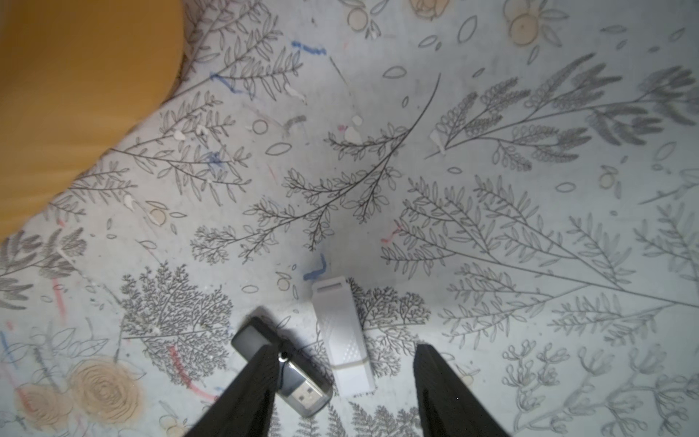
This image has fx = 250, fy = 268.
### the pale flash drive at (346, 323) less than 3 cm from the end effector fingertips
Yes

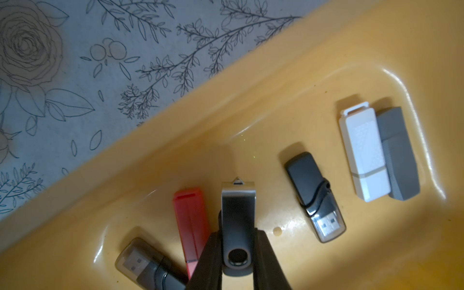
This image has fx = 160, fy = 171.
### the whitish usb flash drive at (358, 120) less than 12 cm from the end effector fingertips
Yes

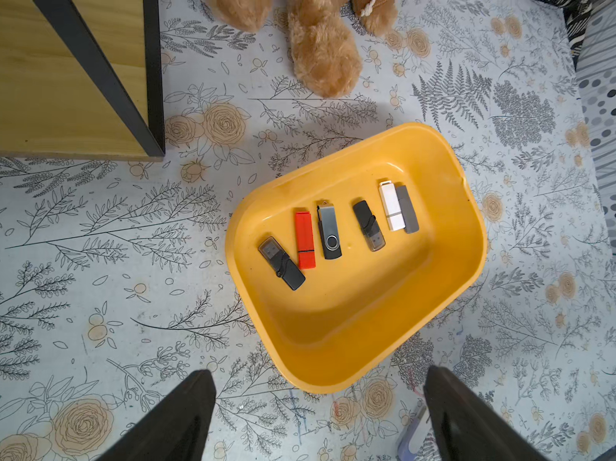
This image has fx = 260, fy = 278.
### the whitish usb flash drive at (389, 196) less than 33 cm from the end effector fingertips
Yes

